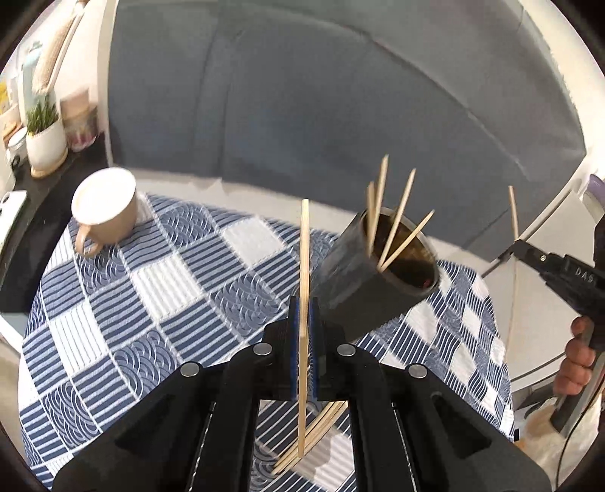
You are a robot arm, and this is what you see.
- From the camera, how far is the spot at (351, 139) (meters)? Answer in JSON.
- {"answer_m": 0.340}
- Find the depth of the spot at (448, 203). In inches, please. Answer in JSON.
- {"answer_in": 17.7}
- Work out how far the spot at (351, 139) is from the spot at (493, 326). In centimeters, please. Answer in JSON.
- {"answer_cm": 61.5}
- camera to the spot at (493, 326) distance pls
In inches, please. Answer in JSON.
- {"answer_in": 18.0}
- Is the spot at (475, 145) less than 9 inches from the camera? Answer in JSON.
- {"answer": false}
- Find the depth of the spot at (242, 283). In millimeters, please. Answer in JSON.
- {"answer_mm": 301}
